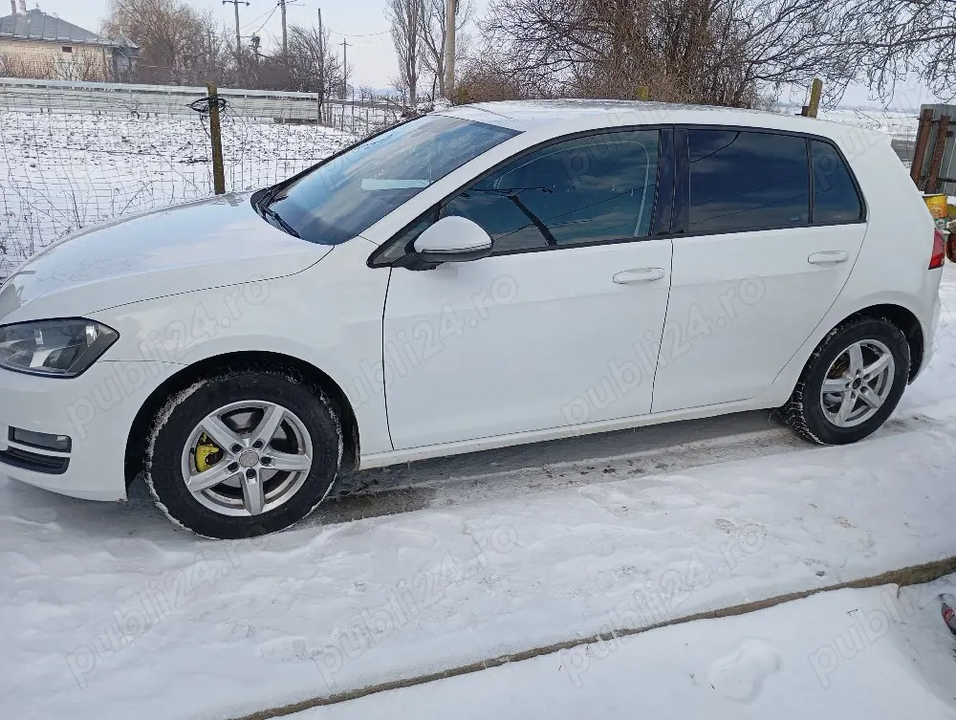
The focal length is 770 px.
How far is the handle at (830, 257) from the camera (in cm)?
313.9
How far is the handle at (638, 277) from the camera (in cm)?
285.3
